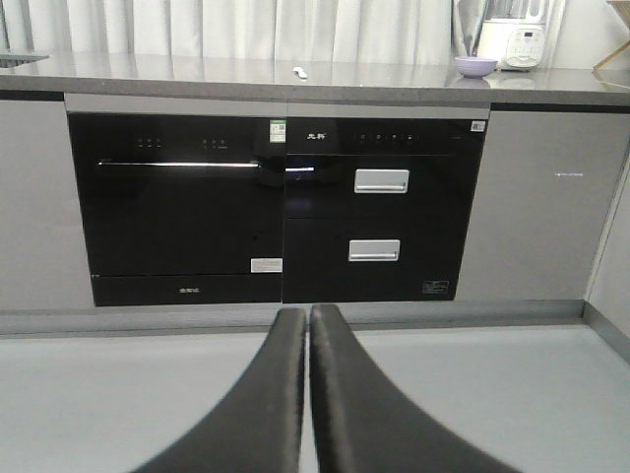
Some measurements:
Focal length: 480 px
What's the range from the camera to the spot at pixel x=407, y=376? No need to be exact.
5 feet.
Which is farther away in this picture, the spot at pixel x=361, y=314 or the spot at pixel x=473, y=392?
The spot at pixel x=361, y=314.
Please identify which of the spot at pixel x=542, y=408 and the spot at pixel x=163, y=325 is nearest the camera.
The spot at pixel x=542, y=408.
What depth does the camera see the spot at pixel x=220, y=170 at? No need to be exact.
5 feet.
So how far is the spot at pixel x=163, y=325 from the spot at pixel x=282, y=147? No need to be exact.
2 feet.
